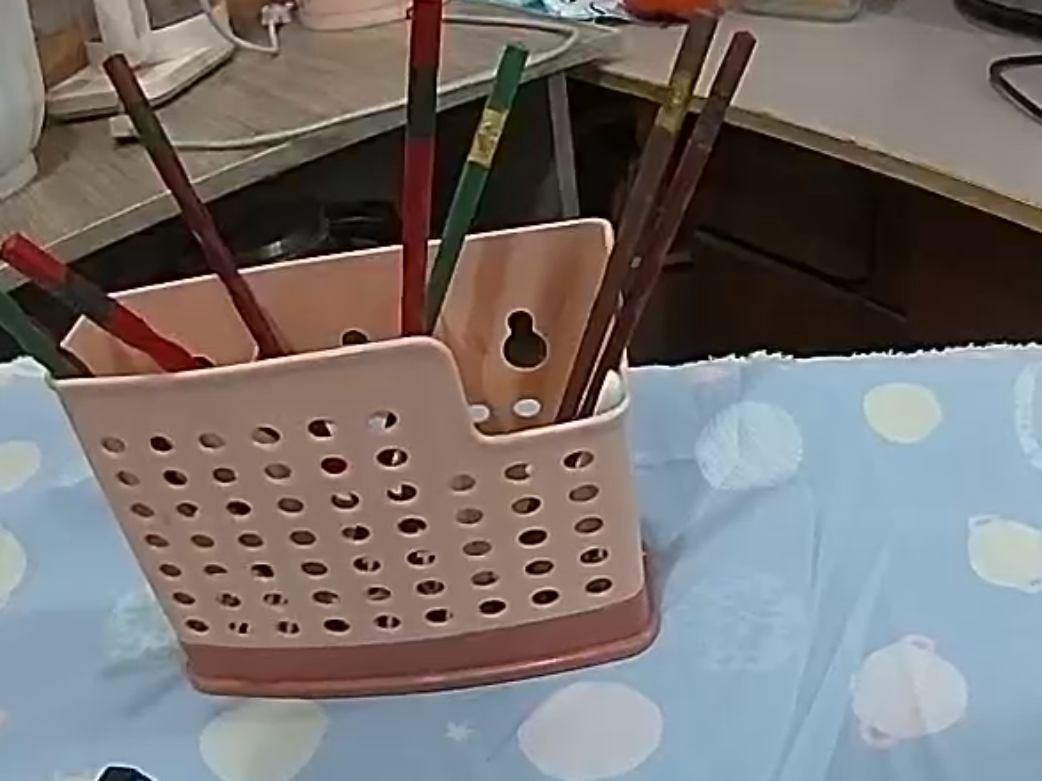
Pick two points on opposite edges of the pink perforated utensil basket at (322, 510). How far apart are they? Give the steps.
Actual span: about 15.8 cm
Edge pixels: (326, 258), (388, 692)
Apparent span = sqrt((388 - 326)^2 + (692 - 258)^2) = 438 px
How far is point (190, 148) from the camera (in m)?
0.73
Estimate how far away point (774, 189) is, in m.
0.94
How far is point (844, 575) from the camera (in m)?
0.41
